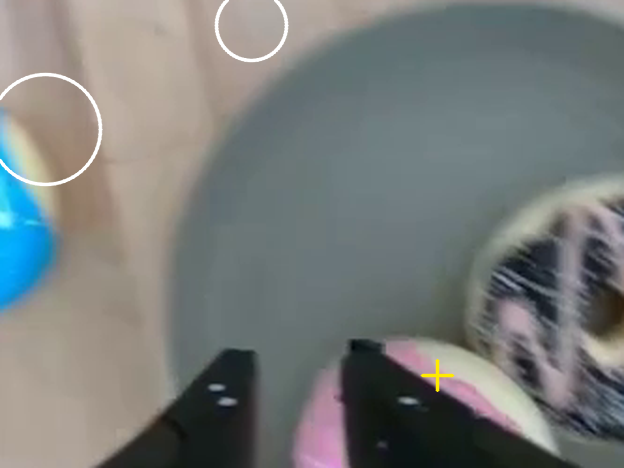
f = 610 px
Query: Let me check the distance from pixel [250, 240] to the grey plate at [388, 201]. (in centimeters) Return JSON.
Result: {"value_cm": 5.0}
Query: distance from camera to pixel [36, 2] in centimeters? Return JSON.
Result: {"value_cm": 21.7}
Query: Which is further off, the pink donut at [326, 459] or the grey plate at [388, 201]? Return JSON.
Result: {"value": "grey plate"}
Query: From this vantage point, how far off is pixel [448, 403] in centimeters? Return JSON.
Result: {"value_cm": 8.1}
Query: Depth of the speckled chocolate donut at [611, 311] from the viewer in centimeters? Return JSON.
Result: {"value_cm": 18.9}
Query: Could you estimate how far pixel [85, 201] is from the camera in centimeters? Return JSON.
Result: {"value_cm": 22.2}
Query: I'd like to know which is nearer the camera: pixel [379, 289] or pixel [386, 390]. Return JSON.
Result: {"value": "pixel [386, 390]"}
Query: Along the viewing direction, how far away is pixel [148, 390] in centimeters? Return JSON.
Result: {"value_cm": 22.7}
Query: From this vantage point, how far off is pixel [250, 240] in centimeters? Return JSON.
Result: {"value_cm": 21.5}
